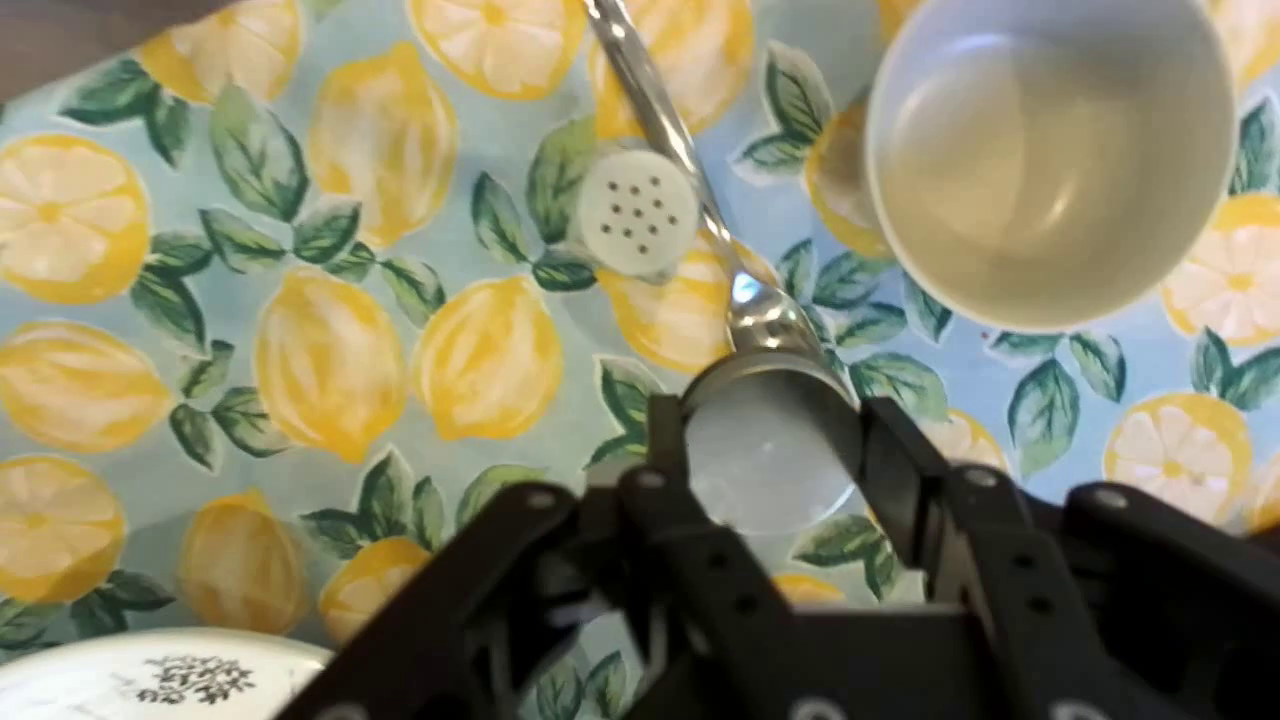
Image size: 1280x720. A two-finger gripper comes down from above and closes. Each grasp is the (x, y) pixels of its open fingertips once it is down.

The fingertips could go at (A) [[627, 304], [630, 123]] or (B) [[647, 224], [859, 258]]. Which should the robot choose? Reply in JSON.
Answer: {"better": "A", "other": "finger_hits_object"}

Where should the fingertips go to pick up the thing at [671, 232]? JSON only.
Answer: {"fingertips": [[589, 140], [679, 286]]}

